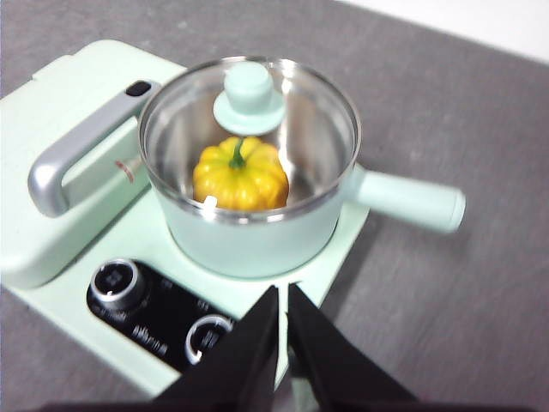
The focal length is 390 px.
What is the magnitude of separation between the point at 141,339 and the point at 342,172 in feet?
0.604

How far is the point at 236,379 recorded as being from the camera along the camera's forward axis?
0.072 metres

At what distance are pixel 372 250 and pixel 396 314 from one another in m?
0.067

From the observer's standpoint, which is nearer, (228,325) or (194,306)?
(228,325)

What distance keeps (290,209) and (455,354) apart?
0.211 meters

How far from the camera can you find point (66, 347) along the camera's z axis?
1.068ft

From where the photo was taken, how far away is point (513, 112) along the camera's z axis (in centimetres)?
52.0

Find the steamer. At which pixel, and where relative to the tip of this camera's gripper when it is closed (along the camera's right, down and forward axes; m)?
(250,233), offset (-0.021, -0.011, 0.127)

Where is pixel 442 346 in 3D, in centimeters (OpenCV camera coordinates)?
(13.9, 12.2, 33.6)

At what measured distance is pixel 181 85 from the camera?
0.305m

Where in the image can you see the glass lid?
(250,129)

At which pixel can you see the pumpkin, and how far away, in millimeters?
(241, 176), 303 millimeters

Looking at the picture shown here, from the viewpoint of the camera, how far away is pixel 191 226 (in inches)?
10.26

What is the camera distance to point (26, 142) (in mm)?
339

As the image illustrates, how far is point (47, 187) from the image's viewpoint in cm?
27.8

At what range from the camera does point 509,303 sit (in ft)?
1.184

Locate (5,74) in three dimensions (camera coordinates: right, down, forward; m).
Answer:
(-0.382, -0.181, 0.536)

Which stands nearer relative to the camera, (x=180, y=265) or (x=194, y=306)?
(x=194, y=306)

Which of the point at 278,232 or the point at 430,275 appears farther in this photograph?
the point at 430,275

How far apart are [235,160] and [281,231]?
81 millimetres
